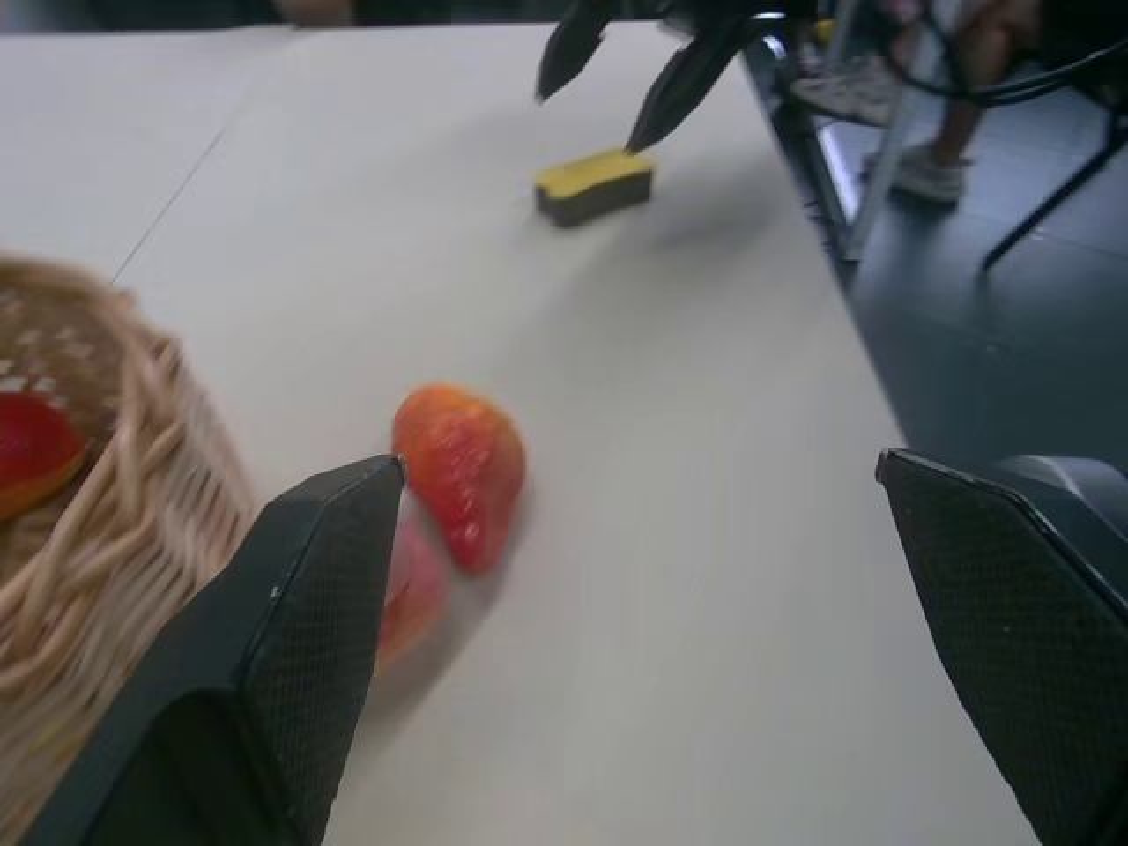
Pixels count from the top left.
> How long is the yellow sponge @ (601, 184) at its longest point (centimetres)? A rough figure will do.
7 centimetres
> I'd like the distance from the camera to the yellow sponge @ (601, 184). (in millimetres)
394 millimetres
